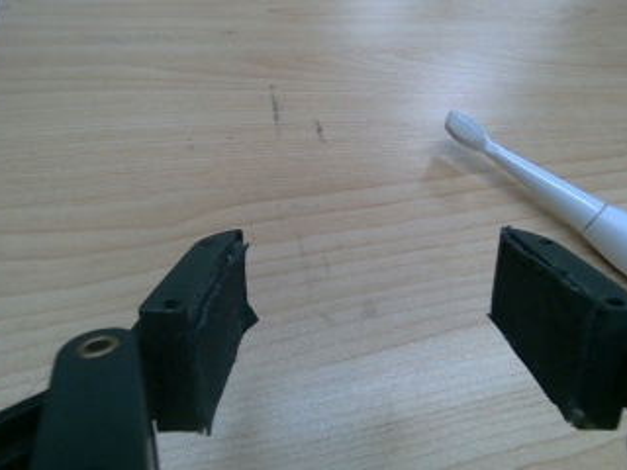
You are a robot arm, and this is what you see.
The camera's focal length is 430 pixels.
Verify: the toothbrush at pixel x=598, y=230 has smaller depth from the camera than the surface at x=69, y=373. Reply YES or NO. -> NO
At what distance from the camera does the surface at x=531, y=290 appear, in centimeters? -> 8.5
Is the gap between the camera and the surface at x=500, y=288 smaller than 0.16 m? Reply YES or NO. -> YES
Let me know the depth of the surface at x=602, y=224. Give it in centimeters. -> 17.9
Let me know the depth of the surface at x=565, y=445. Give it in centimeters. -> 13.7
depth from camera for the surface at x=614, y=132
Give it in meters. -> 0.237
